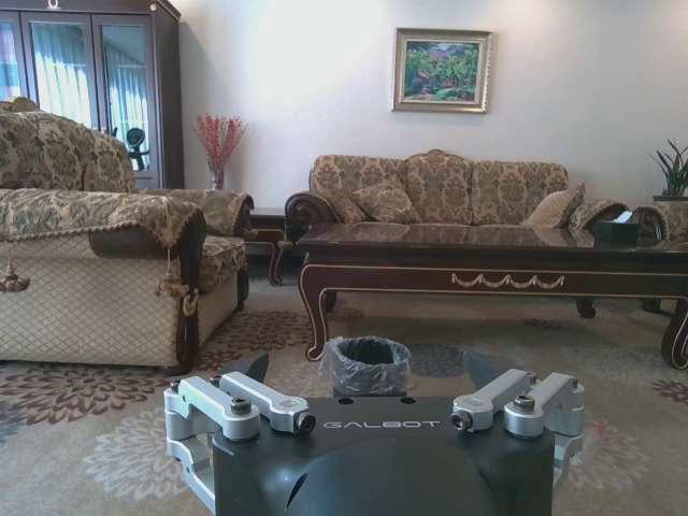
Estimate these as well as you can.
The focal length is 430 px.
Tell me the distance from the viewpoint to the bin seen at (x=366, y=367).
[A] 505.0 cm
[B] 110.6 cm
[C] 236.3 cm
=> B
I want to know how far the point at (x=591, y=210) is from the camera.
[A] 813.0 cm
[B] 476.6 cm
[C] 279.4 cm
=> C
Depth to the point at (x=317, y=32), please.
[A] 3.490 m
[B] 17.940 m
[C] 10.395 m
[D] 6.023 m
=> A
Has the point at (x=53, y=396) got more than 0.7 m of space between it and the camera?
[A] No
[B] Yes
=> B
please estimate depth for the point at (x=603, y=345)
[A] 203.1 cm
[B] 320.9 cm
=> A
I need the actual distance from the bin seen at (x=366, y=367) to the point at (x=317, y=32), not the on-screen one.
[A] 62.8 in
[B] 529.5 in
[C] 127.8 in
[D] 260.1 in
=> C
